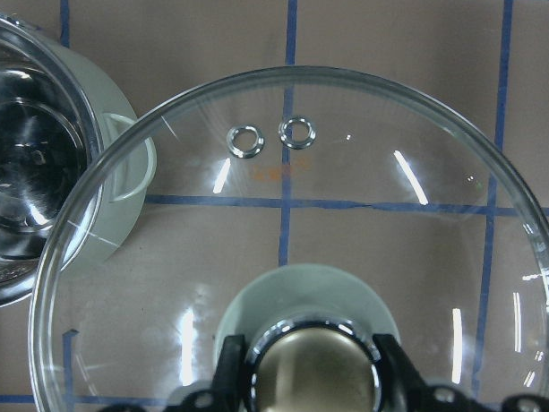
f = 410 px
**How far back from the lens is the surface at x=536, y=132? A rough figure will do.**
45 cm.

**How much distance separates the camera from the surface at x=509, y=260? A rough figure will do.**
About 47 cm.

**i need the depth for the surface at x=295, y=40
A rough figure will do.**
44 cm from the camera.

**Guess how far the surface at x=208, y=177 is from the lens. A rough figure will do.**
Maybe 45 cm.

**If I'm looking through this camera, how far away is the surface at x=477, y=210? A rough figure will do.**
It's about 46 cm away.

